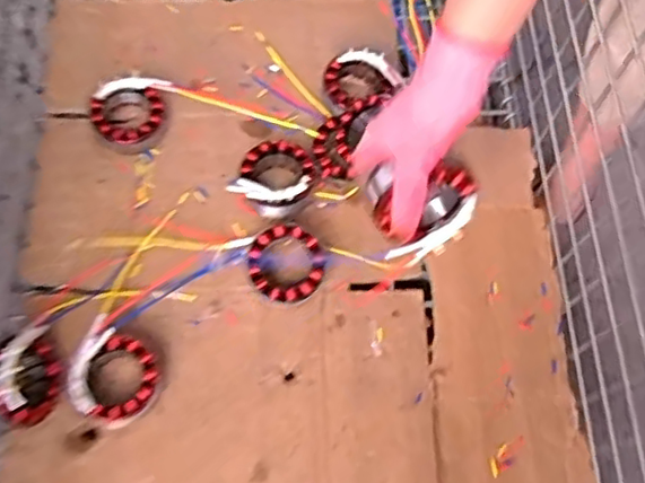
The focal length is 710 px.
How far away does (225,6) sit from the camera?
904 mm

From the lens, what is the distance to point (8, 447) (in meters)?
0.708

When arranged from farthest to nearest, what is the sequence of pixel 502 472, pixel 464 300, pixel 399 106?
pixel 464 300 > pixel 502 472 > pixel 399 106

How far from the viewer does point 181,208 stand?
0.803 m

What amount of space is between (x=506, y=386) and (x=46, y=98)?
0.613 m

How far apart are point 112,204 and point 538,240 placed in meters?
0.484

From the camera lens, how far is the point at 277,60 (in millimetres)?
879

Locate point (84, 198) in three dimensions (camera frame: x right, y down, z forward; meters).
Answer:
(-0.267, -0.049, 0.794)

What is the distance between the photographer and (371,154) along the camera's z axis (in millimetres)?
551

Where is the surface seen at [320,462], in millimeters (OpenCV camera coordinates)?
(-2, 220, 713)

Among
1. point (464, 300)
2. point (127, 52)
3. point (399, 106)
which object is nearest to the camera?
point (399, 106)

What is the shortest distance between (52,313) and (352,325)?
30.7cm

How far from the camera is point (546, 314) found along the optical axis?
0.776 m

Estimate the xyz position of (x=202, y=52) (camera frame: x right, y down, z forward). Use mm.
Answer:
(-150, -237, 880)

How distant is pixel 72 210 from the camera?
2.585 ft

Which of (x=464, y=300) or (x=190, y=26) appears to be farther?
(x=190, y=26)

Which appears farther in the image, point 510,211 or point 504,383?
point 510,211

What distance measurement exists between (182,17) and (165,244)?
1.021 ft

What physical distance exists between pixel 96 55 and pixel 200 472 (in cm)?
50.8

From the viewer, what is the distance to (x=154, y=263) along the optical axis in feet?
2.528

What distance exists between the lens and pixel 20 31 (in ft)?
2.750

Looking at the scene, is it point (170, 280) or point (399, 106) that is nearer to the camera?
point (399, 106)

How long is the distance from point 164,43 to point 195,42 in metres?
0.040
